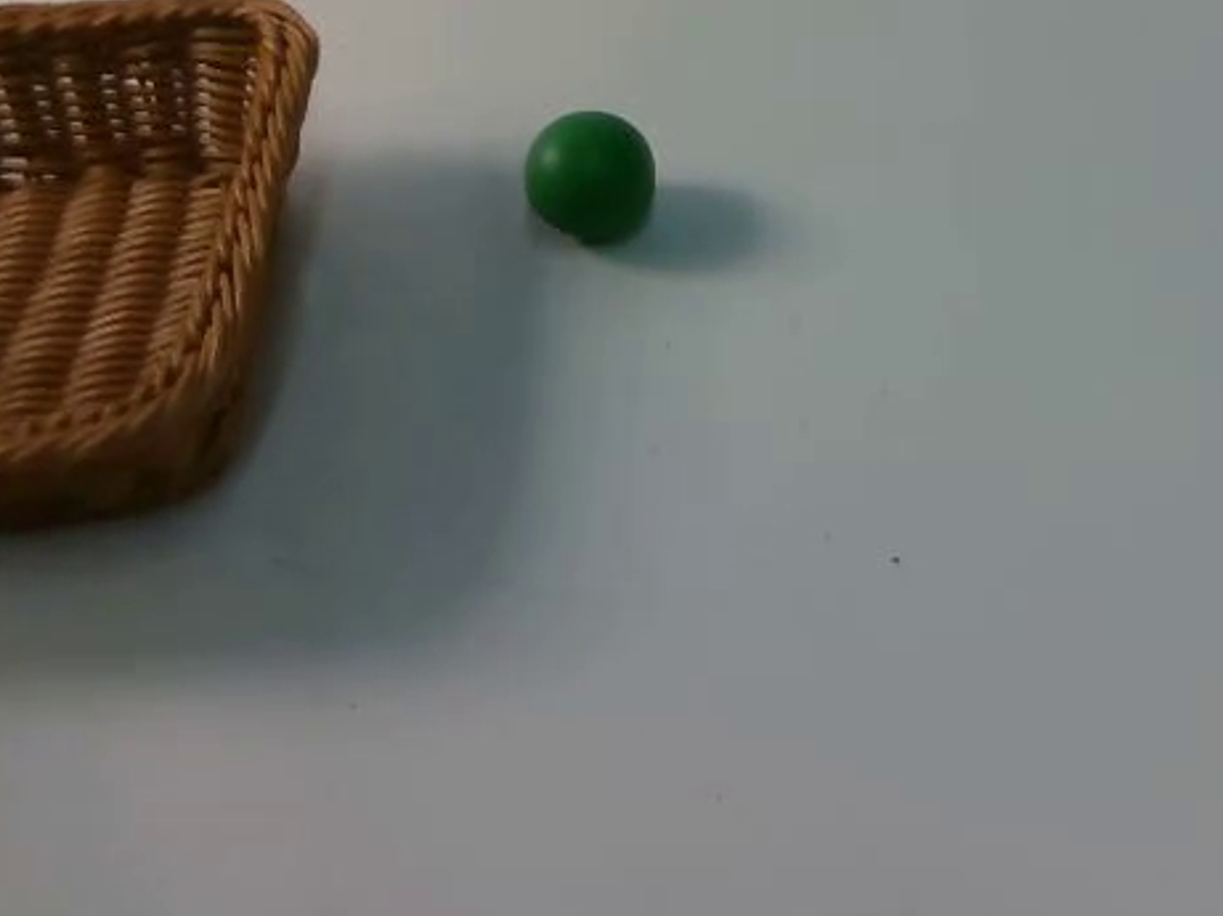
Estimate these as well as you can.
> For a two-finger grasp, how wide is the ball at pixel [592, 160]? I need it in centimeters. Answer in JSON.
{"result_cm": 4.2}
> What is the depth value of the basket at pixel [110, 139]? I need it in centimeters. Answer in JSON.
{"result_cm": 56.9}
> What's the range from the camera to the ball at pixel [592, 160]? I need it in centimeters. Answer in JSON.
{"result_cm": 53.3}
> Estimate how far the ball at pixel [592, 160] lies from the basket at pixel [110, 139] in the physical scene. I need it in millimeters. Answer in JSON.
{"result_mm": 176}
